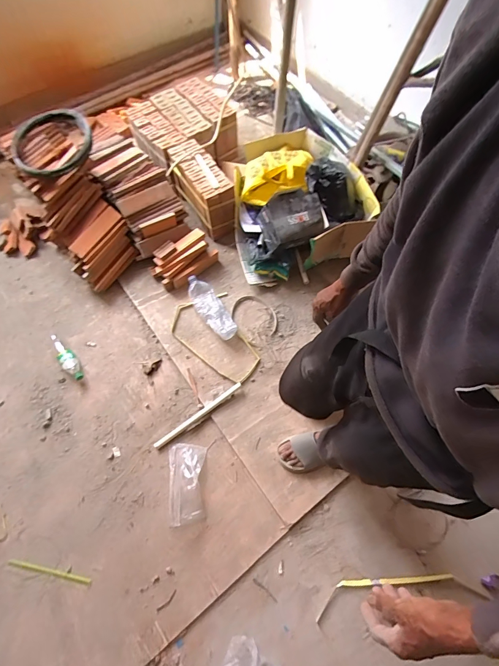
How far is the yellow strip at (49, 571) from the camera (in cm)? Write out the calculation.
Edge pixels: (8, 561), (91, 582)
Physical size ≈ 25.8 cm
Size in pixels = √((91 − 8)² + (582 − 561)²) = 86 px
Focal length ≈ 350 px
Distance from the camera = focal length × physical size ÷ size in pixels = 350 × 25.8 ÷ 86 = 105.0 cm
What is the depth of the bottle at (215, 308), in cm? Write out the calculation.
Edge pixels: (189, 278), (232, 338)
Physical size ≈ 29.9 cm
Size in pixels = √((232 − 189)² + (338 − 278)²) = 74 px
Distance from the camera = focal length × physical size ÷ size in pixels = 350 × 29.9 ÷ 74 = 141.4 cm
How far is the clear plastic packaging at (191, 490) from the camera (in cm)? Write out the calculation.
Edge pixels: (187, 443), (186, 525)
Physical size ≈ 27.0 cm
Size in pixels = √((187 − 186)² + (525 − 443)²) = 82 px
Distance from the camera = focal length × physical size ÷ size in pixels = 350 × 27.0 ÷ 82 = 115.2 cm
